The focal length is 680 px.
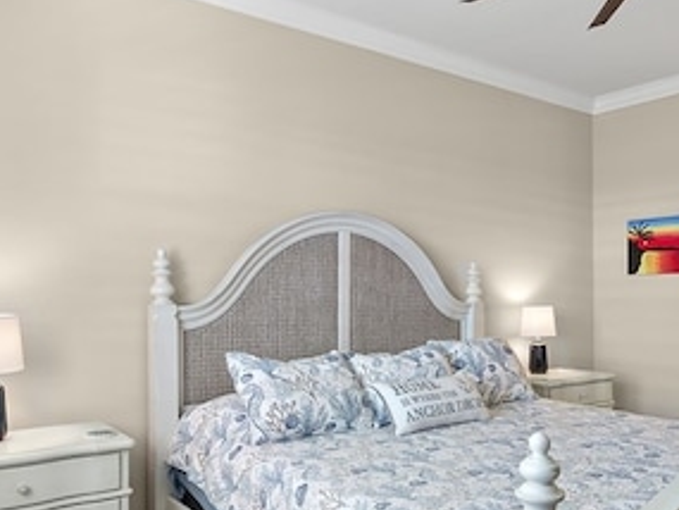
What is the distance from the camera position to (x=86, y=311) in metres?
2.90

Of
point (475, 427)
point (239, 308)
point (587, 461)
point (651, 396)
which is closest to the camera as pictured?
point (587, 461)

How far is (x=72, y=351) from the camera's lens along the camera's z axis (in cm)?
285

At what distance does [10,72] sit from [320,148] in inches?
55.7

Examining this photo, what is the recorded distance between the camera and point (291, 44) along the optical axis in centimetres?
354

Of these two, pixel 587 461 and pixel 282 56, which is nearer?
pixel 587 461

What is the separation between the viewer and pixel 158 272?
300cm

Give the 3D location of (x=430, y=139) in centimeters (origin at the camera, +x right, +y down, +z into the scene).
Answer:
(54, -67, 403)

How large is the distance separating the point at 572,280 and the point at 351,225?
1.98m

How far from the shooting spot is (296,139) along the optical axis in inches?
139

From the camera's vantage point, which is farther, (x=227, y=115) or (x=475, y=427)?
(x=227, y=115)

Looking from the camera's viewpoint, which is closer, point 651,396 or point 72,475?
point 72,475

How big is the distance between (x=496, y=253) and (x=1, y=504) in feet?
9.93

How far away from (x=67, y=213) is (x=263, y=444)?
126 centimetres

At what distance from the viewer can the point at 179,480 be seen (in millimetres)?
2854

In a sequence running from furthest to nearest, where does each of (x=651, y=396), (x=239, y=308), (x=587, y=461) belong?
(x=651, y=396), (x=239, y=308), (x=587, y=461)

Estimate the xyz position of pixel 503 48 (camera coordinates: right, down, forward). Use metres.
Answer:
(0.97, -1.19, 4.02)

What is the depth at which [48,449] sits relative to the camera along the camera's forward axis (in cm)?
231

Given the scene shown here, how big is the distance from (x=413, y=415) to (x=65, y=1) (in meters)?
2.18

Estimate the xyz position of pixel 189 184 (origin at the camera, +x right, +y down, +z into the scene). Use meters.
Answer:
(-0.66, -0.31, 3.19)

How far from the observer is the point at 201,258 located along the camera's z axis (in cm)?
320

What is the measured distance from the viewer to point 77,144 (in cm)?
293

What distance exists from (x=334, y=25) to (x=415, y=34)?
49cm
